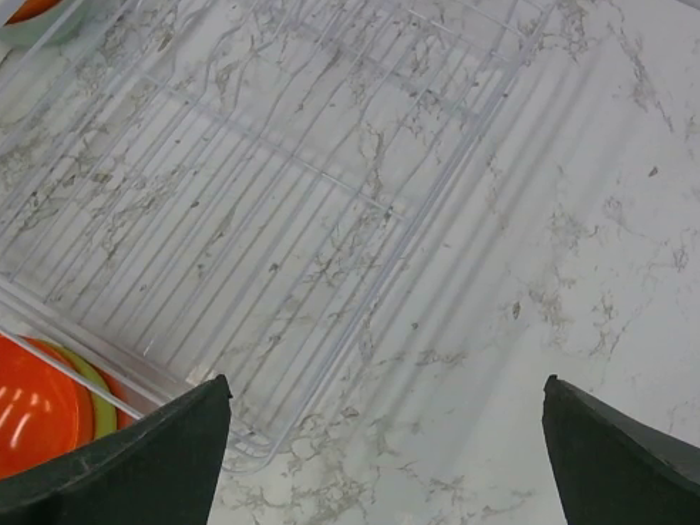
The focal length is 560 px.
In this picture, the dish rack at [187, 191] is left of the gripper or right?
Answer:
Left.
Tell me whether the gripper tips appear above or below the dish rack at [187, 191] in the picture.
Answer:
Below.
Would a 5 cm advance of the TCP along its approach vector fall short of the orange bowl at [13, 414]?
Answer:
Yes.
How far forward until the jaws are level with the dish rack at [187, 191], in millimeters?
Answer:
291 mm.
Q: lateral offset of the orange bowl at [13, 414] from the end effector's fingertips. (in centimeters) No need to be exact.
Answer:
Left: 22 cm.
